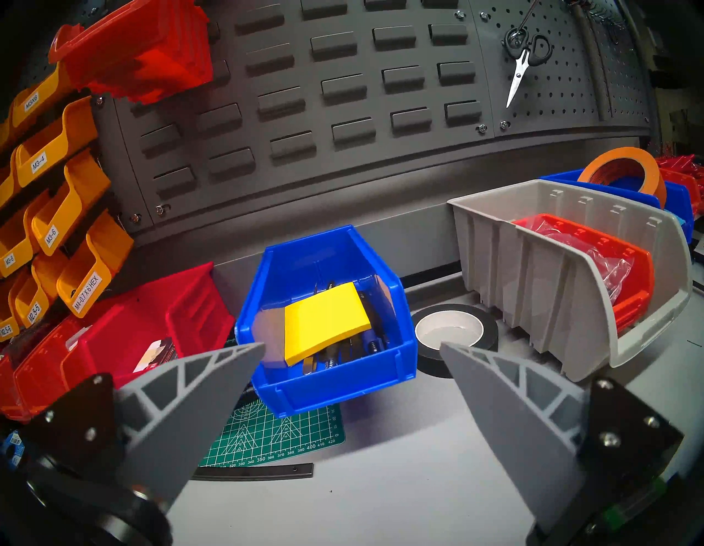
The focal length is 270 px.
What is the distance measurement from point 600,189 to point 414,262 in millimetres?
233

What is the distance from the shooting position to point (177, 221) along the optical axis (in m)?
0.308

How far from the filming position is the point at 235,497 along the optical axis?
0.656ft

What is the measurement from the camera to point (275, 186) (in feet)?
1.027

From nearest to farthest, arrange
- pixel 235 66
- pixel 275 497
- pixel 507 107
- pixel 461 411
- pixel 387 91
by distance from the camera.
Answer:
pixel 275 497 < pixel 461 411 < pixel 235 66 < pixel 387 91 < pixel 507 107

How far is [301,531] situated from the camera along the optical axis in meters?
0.168

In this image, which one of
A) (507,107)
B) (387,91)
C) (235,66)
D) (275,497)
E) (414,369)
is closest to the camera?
(414,369)

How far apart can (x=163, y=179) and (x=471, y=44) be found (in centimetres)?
41.6

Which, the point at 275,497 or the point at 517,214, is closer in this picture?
the point at 275,497

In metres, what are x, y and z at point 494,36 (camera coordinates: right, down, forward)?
(0.189, -0.316, 0.287)

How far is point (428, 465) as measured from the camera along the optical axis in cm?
19.9

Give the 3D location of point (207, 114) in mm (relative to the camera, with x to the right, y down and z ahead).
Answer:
(-161, -178, 271)

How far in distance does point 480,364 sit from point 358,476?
0.609 feet

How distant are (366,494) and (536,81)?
0.529 meters

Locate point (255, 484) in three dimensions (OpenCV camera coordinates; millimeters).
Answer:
(-86, 187, 210)

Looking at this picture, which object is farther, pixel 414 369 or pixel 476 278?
pixel 476 278

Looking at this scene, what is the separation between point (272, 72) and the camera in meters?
0.268

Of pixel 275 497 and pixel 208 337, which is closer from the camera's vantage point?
pixel 275 497

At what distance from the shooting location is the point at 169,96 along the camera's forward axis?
0.837 feet

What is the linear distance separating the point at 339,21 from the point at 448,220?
269 millimetres

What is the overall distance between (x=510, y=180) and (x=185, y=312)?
0.456 meters

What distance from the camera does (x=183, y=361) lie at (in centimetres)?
7.6

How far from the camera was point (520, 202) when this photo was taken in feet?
1.097
